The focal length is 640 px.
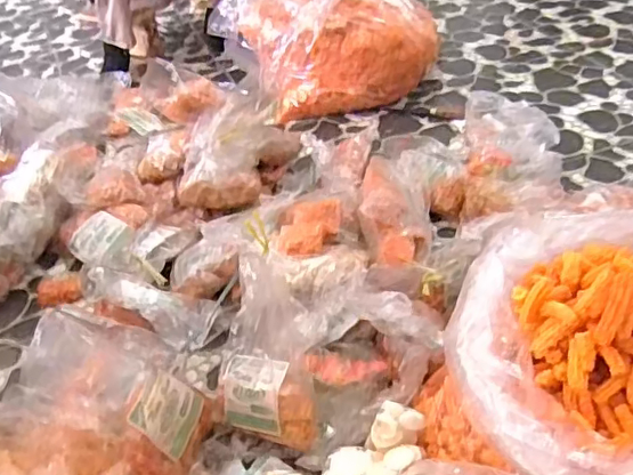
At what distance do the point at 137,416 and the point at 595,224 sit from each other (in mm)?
570

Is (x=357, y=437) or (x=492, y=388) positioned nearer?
(x=492, y=388)

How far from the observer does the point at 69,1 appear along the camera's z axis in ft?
7.08

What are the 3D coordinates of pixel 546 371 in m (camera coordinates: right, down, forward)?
(0.219, 0.128, 0.604)

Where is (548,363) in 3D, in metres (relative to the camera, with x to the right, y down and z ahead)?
(0.221, 0.121, 0.607)

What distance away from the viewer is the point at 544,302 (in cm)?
62.1

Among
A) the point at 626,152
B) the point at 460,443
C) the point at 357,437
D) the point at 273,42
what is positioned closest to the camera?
the point at 460,443

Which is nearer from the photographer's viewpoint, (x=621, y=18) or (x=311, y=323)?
(x=311, y=323)

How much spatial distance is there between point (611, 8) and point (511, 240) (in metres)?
1.31

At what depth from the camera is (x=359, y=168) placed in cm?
112.1

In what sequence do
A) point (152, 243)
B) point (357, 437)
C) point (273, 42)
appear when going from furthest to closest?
point (273, 42) > point (152, 243) > point (357, 437)

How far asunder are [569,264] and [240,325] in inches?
15.69

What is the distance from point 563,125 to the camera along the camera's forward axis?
1.34 metres

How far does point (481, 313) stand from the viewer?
0.63 meters

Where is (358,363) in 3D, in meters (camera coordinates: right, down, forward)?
(0.053, 0.160, 0.807)

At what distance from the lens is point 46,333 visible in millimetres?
743

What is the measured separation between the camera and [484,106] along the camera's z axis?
1376mm

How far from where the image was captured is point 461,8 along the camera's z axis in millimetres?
1828

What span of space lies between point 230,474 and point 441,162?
2.083ft

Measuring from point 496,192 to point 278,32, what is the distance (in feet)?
1.98

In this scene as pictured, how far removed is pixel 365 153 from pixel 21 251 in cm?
61.5

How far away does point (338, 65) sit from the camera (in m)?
1.37

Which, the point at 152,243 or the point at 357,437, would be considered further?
the point at 152,243
